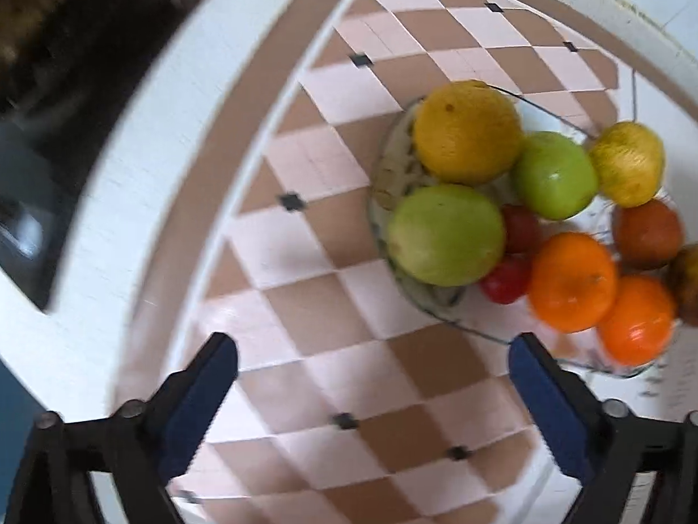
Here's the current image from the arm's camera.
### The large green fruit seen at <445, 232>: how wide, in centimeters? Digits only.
6.0

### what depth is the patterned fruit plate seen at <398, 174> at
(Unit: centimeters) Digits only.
19.8

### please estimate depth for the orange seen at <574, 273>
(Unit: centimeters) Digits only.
16.7

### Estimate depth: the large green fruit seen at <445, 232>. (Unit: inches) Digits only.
6.2

